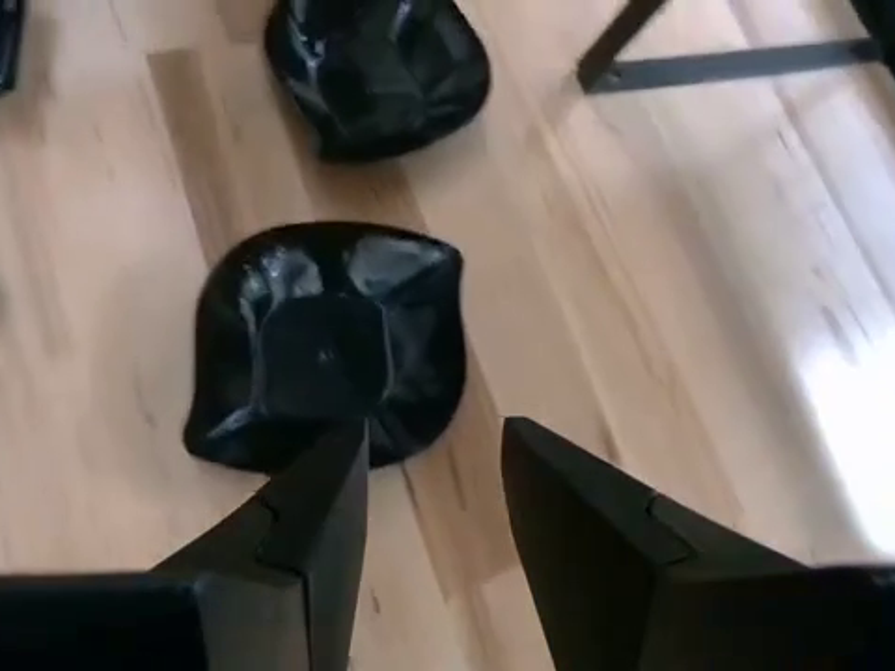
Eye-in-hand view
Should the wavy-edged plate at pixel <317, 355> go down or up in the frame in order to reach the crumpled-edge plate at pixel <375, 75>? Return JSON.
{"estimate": "up"}
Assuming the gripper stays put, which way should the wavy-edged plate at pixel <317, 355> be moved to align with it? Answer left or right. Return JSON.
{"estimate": "right"}
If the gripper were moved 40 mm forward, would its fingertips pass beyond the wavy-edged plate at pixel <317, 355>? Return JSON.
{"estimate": false}
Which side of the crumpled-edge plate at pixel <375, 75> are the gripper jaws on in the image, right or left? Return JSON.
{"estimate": "right"}
